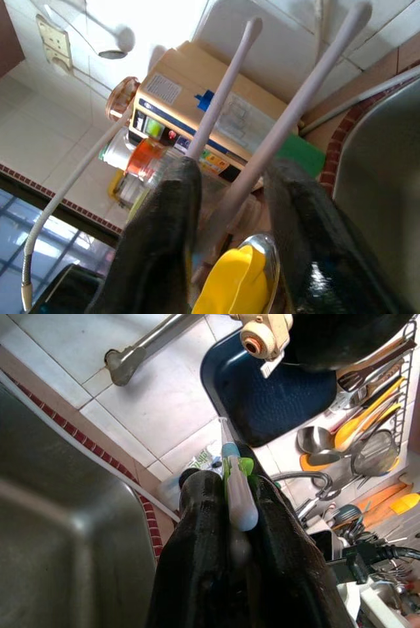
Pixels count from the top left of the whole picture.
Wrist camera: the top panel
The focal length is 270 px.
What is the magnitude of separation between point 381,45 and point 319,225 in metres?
0.422

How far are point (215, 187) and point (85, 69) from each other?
54.0 cm

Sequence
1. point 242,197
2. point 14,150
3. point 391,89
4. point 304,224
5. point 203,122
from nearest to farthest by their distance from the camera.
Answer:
point 304,224 < point 242,197 < point 203,122 < point 391,89 < point 14,150

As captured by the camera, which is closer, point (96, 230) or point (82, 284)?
point (82, 284)

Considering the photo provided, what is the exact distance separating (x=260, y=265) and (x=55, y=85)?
0.914 m

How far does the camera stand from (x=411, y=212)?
1.191 ft

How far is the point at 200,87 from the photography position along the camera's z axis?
43.1 cm

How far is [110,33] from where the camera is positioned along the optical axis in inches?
23.14

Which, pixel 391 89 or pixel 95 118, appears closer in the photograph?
pixel 391 89

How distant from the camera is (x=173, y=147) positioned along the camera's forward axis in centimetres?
48.6

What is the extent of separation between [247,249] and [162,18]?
17.33 inches

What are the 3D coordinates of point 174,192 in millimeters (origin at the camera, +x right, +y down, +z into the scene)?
(-10, 10, 70)

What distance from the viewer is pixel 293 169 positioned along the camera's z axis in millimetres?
82

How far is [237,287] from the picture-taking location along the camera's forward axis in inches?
14.14

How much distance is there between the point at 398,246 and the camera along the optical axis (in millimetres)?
340

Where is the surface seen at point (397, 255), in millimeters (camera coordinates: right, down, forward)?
(238, 129, 333)

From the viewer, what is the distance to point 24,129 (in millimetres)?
936

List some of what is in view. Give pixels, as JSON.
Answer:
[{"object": "white stick", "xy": [296, 111]}]
